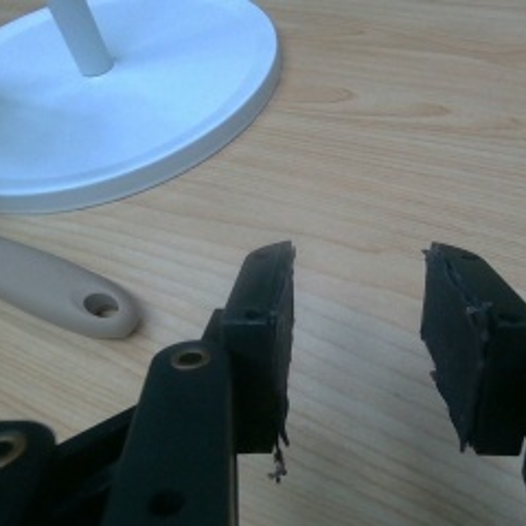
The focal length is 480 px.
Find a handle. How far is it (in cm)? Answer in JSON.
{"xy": [33, 279], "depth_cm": 17.5}
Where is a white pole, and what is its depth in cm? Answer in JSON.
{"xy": [95, 60], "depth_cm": 26.2}
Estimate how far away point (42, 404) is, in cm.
16.1
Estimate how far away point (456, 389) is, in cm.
8.6
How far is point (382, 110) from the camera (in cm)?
23.9
